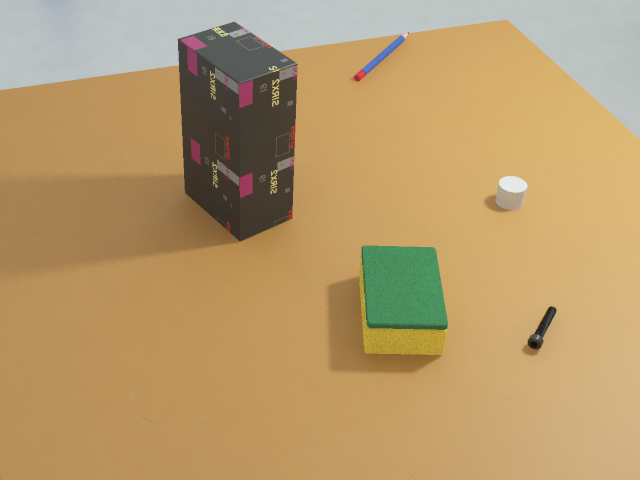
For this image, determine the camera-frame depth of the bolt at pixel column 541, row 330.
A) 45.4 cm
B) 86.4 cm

B)

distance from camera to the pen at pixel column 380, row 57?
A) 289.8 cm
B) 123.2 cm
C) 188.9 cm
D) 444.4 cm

B)

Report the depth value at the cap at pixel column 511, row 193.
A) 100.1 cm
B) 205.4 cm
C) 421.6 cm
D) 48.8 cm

A)

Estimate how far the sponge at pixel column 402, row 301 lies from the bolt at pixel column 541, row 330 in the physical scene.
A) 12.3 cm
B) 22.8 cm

A)

